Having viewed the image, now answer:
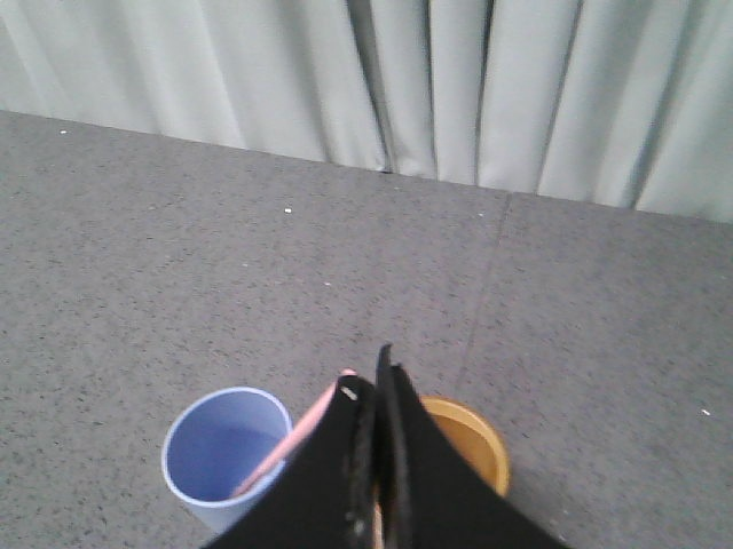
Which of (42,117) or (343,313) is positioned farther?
(42,117)

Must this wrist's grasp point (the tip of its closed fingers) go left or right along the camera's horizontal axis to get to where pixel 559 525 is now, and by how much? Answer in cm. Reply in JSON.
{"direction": "right", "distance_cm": 13.8}

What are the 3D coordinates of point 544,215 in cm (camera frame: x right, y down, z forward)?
(20.7, -5.2, 64.3)

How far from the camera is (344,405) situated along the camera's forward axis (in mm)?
97

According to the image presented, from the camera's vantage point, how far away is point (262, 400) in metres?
0.37

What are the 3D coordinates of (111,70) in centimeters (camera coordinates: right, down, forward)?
(-32.6, -24.8, 73.8)

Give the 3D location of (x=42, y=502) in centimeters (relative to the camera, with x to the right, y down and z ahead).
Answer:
(-24.4, 18.4, 43.4)

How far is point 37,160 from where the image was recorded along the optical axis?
0.76 metres

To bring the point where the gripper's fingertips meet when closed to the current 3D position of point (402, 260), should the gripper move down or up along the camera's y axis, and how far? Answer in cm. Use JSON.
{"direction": "up", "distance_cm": 3.3}

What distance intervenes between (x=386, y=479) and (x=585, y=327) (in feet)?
1.59

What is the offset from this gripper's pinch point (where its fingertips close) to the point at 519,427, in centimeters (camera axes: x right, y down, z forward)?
(12.4, 10.3, 34.5)

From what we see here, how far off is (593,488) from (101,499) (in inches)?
14.64

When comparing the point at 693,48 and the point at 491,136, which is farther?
the point at 491,136

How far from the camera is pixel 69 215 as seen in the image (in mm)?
677

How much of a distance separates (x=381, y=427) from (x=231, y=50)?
2.111ft

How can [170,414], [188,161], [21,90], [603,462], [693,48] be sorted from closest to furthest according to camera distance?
[603,462], [170,414], [693,48], [188,161], [21,90]

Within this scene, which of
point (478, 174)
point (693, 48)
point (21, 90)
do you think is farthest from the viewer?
point (21, 90)

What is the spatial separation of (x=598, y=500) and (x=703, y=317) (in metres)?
0.22

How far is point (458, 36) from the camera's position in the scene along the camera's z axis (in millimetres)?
563

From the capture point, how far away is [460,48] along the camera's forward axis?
57.2cm

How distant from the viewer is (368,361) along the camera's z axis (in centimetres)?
51.1

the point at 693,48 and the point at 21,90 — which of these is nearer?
the point at 693,48

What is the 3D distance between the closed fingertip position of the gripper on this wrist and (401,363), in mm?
399

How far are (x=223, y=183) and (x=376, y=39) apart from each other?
10.29 inches

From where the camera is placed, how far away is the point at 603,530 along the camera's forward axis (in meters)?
0.40

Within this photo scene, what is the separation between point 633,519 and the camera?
16.03 inches

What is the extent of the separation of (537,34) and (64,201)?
57.2cm
